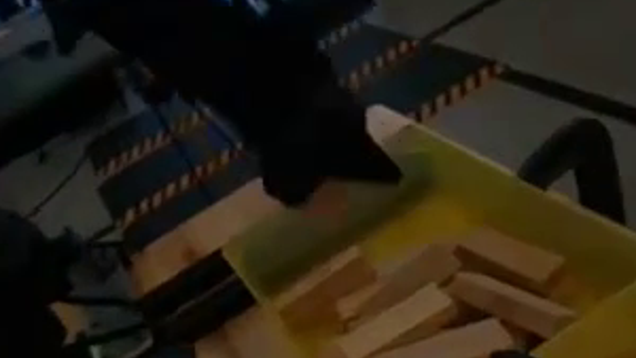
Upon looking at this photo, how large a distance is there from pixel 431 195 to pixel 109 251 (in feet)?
1.056

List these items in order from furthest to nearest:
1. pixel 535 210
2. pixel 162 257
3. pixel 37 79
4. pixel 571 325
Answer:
pixel 37 79
pixel 162 257
pixel 535 210
pixel 571 325

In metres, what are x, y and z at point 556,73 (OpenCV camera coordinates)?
(0.803, -0.351, 2.422)

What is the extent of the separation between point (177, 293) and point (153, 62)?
27.1cm

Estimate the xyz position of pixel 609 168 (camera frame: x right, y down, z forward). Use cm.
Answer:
(21.9, -0.7, 53.4)

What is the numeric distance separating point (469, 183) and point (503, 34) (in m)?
2.441

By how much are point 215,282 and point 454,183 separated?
0.216 metres

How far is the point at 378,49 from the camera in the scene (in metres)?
3.177

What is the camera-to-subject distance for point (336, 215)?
0.571 m

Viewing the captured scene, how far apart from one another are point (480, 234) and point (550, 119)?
183.8 cm

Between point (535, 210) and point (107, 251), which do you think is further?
point (107, 251)

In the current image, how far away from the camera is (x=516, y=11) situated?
2.956 m

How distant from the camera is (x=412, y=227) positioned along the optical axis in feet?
1.845

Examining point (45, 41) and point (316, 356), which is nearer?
point (316, 356)

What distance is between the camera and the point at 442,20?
3156 mm

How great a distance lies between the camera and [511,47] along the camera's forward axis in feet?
8.846

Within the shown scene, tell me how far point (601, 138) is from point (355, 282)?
8.34 inches

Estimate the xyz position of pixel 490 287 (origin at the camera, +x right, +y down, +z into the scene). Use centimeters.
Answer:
(10.5, 6.7, 42.3)

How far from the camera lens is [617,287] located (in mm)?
399

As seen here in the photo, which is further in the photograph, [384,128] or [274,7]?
[384,128]

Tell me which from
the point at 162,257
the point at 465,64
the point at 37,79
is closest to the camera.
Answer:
the point at 162,257

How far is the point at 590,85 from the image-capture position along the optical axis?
2.276 m

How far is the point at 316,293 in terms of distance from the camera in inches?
19.73
